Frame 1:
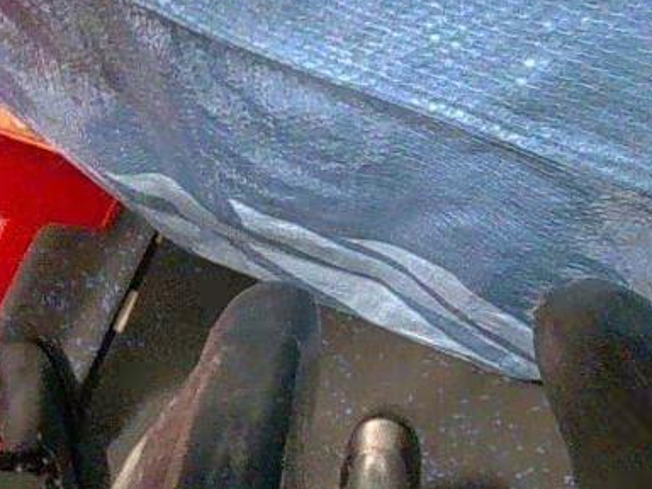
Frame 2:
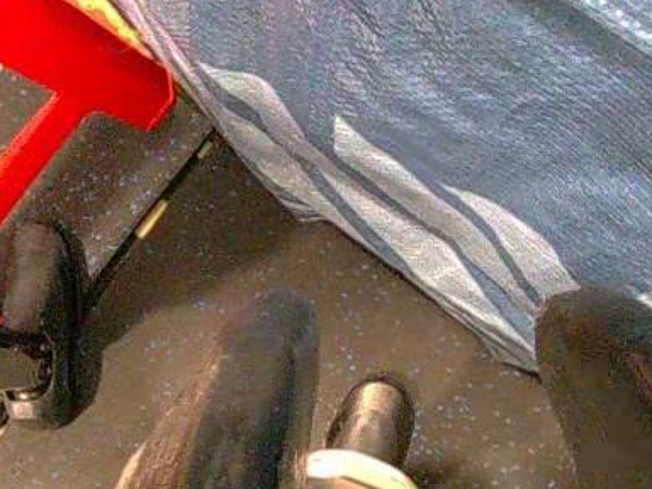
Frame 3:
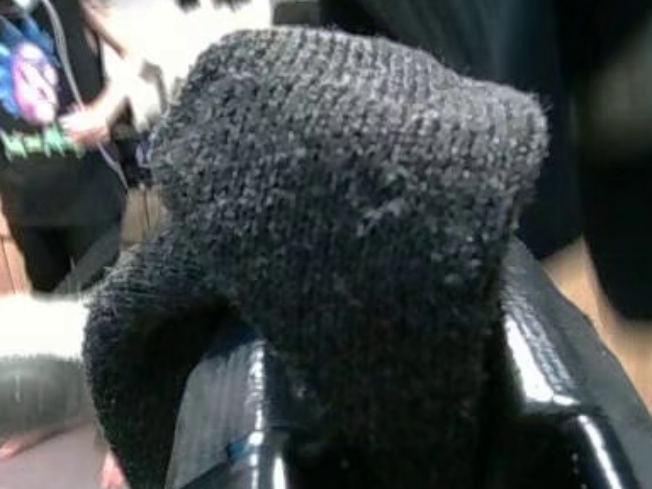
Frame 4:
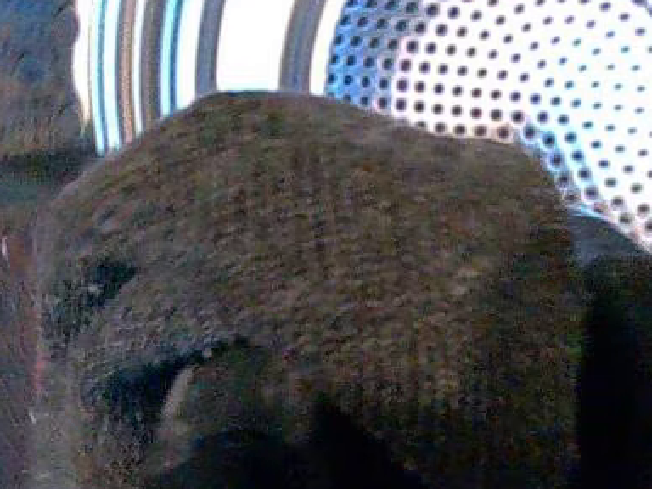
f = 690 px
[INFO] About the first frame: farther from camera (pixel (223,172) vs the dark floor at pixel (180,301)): the dark floor at pixel (180,301)
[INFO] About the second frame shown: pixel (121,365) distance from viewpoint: 663 millimetres
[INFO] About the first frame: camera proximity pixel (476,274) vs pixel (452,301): pixel (476,274)
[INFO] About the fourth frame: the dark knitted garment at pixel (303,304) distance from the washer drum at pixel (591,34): 424 millimetres
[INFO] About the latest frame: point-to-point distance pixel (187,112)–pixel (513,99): 401 millimetres
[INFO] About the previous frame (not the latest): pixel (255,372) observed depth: 63 millimetres
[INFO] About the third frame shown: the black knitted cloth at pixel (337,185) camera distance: 57 millimetres
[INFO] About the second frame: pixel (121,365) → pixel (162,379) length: 43 millimetres
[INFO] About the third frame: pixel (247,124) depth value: 61 millimetres
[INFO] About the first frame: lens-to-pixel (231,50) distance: 170 millimetres
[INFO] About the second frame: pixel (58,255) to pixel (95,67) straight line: 202 millimetres
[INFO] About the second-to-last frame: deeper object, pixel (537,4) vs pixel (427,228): pixel (537,4)
